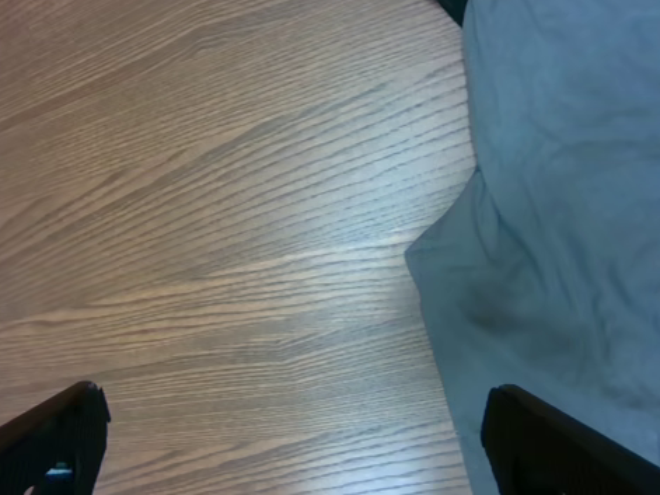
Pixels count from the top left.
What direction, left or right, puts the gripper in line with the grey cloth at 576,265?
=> Right
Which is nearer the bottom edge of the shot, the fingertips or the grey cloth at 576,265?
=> The fingertips
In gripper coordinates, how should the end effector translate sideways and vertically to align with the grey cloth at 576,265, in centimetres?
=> Right 20 cm / down 8 cm
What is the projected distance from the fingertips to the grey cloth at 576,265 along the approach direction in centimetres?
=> 21 cm
